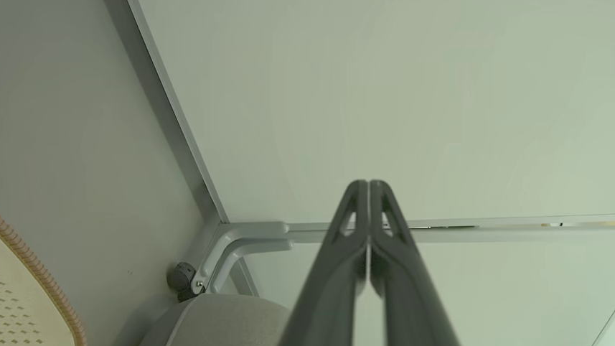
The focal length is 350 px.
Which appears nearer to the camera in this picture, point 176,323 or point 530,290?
point 176,323

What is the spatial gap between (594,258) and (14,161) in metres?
1.223

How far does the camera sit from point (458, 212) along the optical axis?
82.7 centimetres

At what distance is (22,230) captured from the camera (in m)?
0.532

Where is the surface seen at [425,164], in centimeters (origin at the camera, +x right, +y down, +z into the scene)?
(26.6, -2.0, 75.8)

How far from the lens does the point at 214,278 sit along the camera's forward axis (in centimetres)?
92.9

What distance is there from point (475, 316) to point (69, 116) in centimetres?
115.1

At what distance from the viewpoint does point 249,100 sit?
73.7 cm

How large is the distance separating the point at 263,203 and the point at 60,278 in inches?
17.13

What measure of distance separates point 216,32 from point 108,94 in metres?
0.230

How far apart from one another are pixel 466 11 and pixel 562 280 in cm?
80.6

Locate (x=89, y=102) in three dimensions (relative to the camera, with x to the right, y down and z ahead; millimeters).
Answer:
(-374, -122, 649)

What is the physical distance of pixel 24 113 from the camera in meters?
0.540

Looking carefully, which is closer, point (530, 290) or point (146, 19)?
point (146, 19)

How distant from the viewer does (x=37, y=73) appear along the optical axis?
22.07 inches

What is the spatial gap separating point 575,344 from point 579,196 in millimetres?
691

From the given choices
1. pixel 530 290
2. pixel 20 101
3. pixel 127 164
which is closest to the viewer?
pixel 20 101

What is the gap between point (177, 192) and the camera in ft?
2.904

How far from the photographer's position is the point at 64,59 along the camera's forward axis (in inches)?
23.78

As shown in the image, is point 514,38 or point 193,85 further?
point 193,85

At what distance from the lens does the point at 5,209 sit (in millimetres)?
509

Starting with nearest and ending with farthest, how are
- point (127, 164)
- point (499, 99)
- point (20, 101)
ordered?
point (20, 101)
point (499, 99)
point (127, 164)

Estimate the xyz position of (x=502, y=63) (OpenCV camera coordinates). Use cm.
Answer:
(35.3, -20.0, 59.0)
